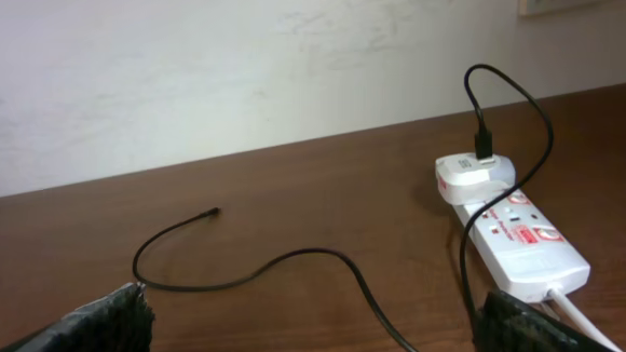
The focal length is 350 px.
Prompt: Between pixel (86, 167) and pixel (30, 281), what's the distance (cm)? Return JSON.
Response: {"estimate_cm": 28.4}

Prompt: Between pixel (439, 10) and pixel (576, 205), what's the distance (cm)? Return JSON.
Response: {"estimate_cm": 33.9}

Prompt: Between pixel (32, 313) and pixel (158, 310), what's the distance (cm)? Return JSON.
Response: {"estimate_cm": 15.2}

